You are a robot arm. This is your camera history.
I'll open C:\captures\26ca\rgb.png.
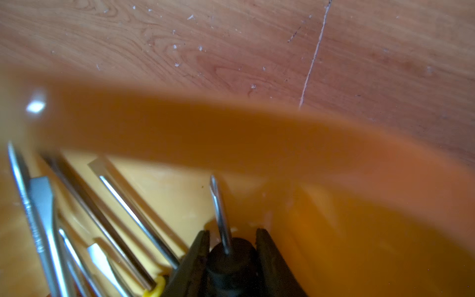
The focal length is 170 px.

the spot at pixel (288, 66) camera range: 15.2 centimeters
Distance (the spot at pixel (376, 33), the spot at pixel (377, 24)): 0.8 centimeters
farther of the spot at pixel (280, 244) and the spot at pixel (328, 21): the spot at pixel (328, 21)
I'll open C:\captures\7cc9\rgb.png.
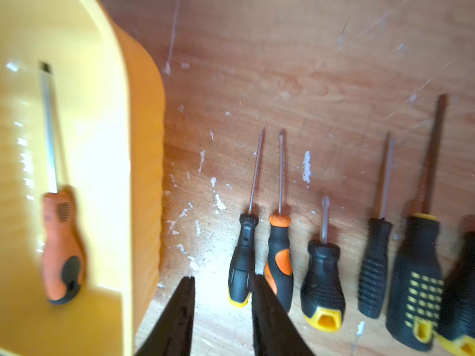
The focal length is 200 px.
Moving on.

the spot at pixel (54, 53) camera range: 14.5 centimeters
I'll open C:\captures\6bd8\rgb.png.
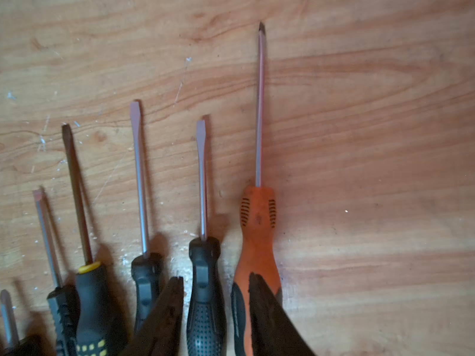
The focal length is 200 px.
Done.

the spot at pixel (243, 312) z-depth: 11.6 centimeters
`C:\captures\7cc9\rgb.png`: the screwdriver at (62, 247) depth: 17.0 centimeters
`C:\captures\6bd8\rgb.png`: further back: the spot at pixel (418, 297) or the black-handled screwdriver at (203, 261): the spot at pixel (418, 297)
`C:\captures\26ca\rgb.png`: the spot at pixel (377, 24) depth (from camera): 14.6 centimeters
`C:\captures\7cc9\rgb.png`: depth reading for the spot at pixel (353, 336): 18.8 centimeters
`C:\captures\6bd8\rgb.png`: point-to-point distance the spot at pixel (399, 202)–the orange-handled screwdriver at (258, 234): 9.4 centimeters
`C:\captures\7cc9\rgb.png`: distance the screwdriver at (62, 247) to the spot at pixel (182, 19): 24.0 centimeters
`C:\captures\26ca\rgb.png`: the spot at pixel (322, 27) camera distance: 15.1 centimeters
